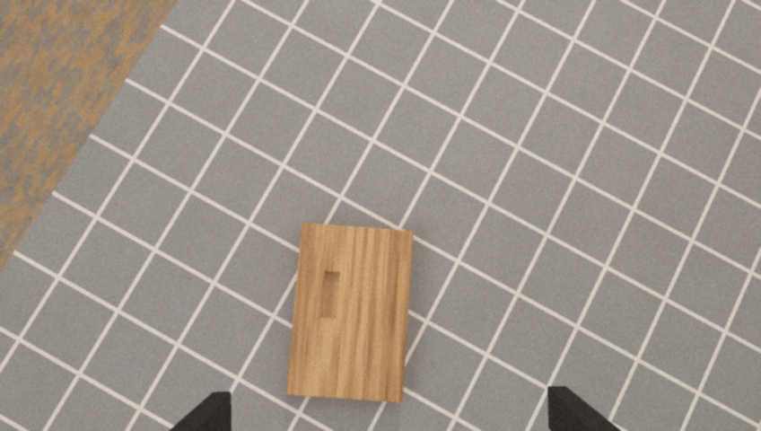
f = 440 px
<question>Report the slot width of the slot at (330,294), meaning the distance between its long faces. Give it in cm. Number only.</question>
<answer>0.8</answer>
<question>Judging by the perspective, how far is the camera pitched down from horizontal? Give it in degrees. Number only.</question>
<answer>83</answer>
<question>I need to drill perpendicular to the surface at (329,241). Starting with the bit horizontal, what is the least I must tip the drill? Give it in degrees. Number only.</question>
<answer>90</answer>
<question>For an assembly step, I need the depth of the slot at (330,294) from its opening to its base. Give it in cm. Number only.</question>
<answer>0.3</answer>
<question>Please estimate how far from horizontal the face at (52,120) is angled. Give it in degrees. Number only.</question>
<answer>0</answer>
